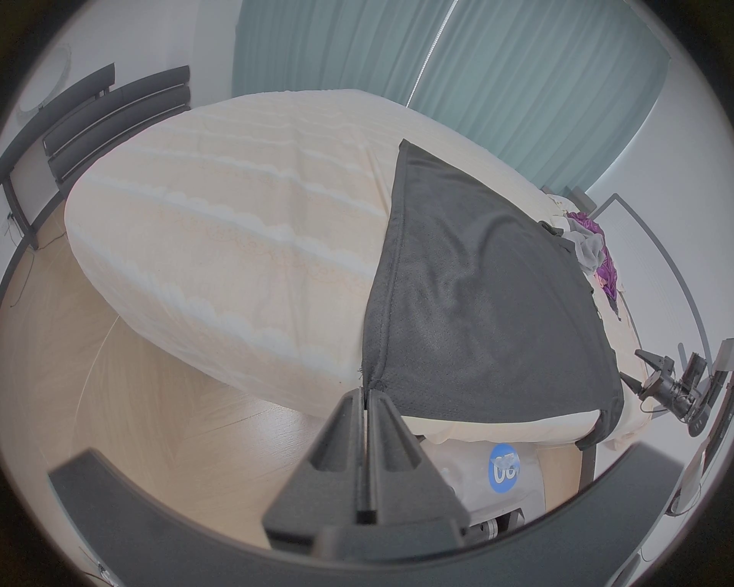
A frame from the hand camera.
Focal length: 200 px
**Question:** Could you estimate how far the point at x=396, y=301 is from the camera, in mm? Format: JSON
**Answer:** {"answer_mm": 141}

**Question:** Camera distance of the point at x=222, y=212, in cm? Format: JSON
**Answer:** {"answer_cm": 13.5}

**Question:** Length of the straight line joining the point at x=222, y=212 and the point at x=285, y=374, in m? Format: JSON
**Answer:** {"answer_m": 0.138}

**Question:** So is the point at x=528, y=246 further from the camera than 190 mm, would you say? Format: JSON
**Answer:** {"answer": true}

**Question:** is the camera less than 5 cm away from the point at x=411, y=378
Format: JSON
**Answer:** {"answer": false}

